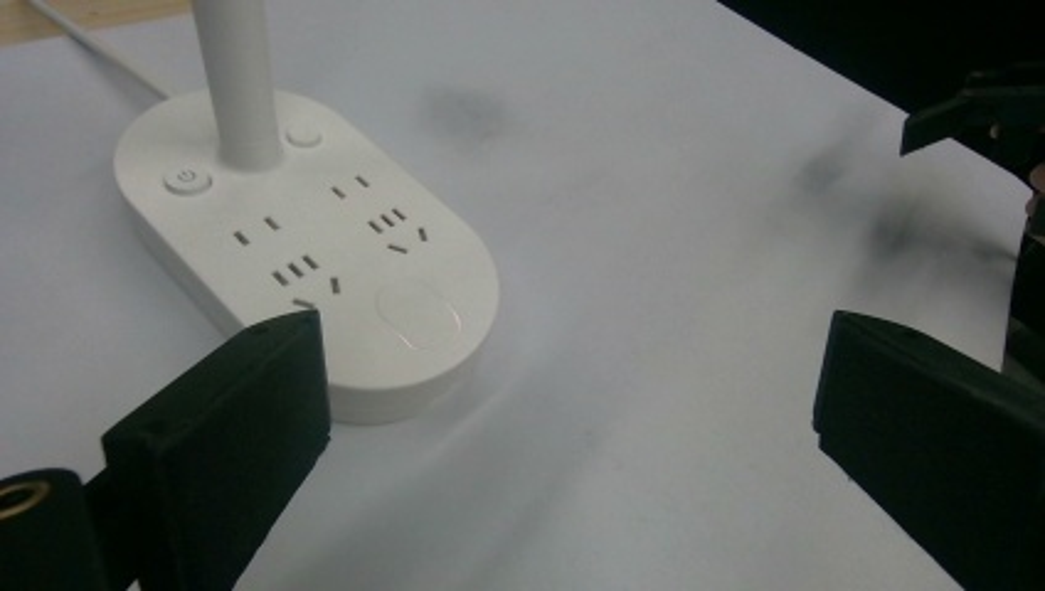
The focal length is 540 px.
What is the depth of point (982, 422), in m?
0.065
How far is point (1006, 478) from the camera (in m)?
0.062
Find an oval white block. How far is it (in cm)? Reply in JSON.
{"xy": [309, 247], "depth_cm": 20.6}
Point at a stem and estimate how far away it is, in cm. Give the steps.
Pixel: (240, 75)
Edges: (211, 87), (272, 79)
Apparent size = √((272 - 211)² + (87 - 79)²) = 62 px
True size ≈ 2.1 cm
Distance = focal length × true size / apparent size = 540 × 2.1 / 62 = 18.3 cm
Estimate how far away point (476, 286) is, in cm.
21.9
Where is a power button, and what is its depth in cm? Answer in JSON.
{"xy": [186, 180], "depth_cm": 20.7}
